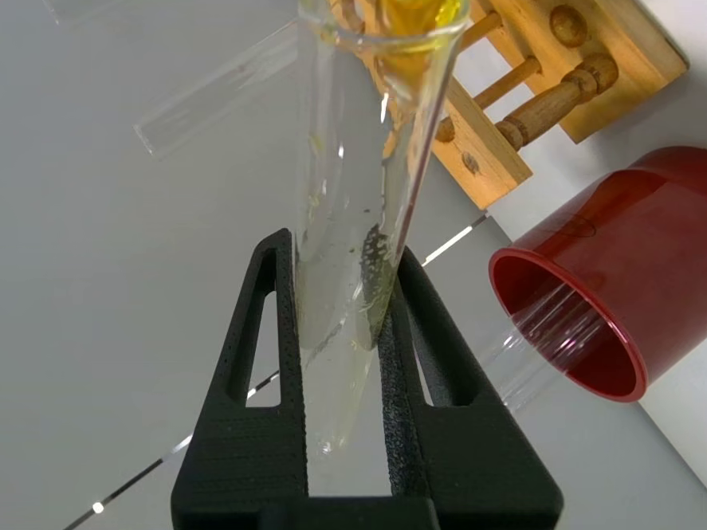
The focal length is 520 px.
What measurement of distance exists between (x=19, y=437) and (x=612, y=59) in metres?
0.455

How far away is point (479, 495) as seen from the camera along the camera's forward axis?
0.229 ft

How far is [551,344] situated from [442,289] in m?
0.164

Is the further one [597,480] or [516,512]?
[597,480]

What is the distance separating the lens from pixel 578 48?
23.5 cm

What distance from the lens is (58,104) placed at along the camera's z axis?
1.322ft

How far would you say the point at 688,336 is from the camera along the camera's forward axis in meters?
0.216

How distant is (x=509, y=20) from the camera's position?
0.256m

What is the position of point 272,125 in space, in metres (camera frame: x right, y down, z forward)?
(-0.068, -0.117, 0.426)

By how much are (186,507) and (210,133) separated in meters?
0.393

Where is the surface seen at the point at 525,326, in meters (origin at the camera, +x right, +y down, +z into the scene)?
(0.087, 0.031, 0.275)

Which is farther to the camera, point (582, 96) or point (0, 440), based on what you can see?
point (0, 440)

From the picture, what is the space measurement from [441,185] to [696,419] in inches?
9.57

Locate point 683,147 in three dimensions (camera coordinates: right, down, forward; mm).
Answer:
(142, -51, 241)

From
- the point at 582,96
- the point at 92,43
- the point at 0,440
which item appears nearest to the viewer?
the point at 582,96

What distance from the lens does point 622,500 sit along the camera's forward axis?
16.77 inches

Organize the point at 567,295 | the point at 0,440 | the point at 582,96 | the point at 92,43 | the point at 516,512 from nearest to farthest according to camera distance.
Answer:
1. the point at 516,512
2. the point at 582,96
3. the point at 567,295
4. the point at 0,440
5. the point at 92,43

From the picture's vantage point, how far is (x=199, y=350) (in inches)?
15.72

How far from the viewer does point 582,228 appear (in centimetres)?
22.4

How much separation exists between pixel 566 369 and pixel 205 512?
23.3cm

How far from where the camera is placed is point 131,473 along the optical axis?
1.255 feet

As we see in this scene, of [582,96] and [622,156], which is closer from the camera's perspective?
[582,96]

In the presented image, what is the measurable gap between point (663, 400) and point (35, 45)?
569mm
